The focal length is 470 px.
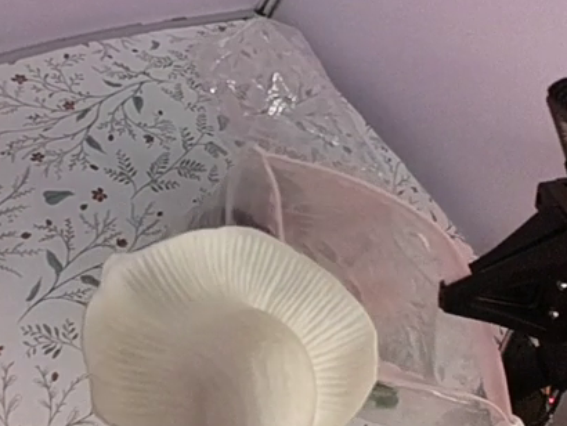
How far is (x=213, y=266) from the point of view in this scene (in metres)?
0.124

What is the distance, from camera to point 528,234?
0.736 ft

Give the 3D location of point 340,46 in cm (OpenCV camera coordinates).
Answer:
(11.0, -31.2, 84.4)

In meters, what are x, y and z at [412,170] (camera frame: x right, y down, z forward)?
(0.238, -0.078, 0.846)

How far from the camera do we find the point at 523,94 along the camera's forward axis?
66.9 cm

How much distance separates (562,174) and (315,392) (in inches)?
28.60

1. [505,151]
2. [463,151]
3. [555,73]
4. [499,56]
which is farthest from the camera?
[463,151]

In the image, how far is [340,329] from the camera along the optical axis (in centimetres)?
12.3

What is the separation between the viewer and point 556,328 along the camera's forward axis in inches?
8.76

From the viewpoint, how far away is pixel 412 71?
0.776 meters

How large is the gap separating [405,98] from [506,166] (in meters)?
0.213

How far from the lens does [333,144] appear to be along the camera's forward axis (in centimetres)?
71.7

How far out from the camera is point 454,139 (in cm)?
77.3

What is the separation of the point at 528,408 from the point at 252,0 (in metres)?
0.868

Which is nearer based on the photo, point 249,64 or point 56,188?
point 56,188

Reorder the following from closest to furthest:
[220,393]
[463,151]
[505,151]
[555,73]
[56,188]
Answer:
[220,393]
[56,188]
[555,73]
[505,151]
[463,151]

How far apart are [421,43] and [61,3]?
56.7 cm

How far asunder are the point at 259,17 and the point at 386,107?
304 mm

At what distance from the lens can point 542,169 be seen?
690 mm

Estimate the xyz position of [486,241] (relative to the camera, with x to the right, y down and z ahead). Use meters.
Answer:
(0.365, 0.049, 0.796)

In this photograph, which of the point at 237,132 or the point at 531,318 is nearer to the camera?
the point at 531,318

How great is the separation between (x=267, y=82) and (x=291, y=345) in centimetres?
66.6

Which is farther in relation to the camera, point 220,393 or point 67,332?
point 67,332
